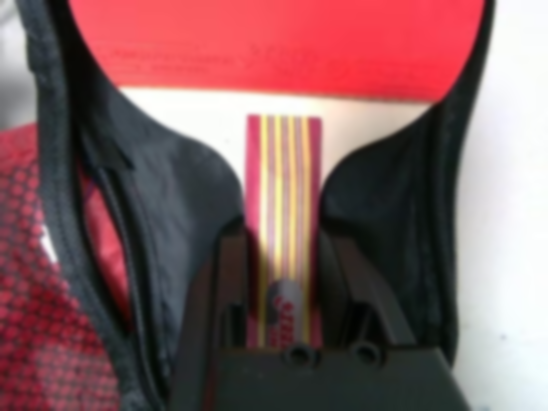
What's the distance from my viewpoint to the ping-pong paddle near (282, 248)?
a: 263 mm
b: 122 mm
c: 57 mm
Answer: b: 122 mm
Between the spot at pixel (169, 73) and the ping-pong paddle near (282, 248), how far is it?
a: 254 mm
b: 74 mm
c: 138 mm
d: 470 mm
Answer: b: 74 mm
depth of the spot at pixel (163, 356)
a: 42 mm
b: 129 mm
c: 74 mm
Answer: b: 129 mm
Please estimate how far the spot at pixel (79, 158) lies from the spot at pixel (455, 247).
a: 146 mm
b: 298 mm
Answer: a: 146 mm
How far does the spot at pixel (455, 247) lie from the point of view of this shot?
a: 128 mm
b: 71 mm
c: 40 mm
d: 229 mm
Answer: a: 128 mm
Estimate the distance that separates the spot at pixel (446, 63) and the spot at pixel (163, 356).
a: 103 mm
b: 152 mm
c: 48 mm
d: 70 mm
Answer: b: 152 mm
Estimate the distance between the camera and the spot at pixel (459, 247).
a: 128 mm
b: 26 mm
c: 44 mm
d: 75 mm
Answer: a: 128 mm
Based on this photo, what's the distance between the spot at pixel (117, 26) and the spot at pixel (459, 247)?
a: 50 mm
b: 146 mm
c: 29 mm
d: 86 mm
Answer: b: 146 mm
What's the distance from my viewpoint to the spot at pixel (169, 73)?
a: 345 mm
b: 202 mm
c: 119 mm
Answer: c: 119 mm
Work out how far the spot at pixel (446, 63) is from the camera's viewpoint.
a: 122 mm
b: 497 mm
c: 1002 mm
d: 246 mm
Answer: a: 122 mm
